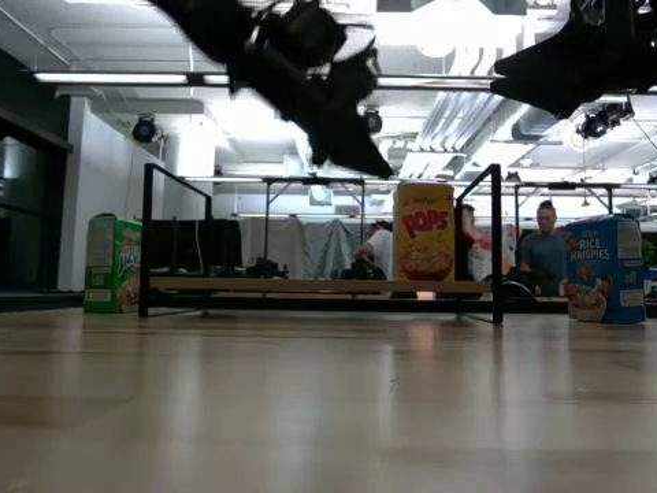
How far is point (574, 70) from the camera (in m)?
0.40
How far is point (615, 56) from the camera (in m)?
0.35
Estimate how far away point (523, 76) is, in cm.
42.3
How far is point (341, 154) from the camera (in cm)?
51.2
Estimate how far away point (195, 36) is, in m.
0.50
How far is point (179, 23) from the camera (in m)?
0.50
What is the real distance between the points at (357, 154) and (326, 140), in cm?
4.5
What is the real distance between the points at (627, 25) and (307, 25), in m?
0.33
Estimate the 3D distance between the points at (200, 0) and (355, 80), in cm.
19.2
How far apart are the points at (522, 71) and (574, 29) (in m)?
0.05
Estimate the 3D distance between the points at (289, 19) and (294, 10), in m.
0.02
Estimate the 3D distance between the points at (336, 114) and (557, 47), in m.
0.21
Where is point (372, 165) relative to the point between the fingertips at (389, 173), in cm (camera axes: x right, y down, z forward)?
-2.1, -0.7, -1.5
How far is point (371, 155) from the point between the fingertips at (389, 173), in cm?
3.3
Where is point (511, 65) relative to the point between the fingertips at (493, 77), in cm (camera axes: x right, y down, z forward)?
0.6, 0.1, -3.3
